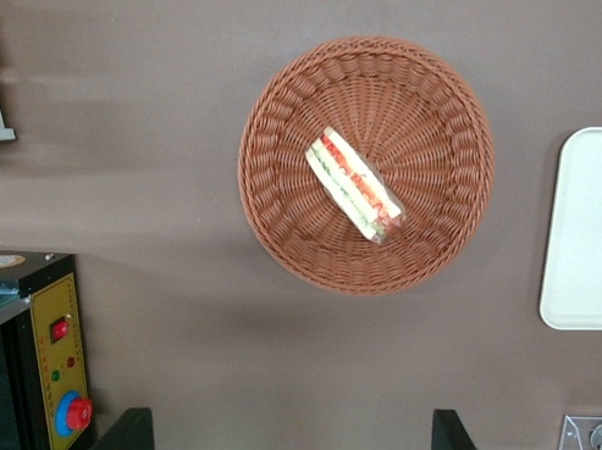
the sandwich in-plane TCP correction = Right 41 mm, then up 77 mm.
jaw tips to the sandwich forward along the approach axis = 362 mm.
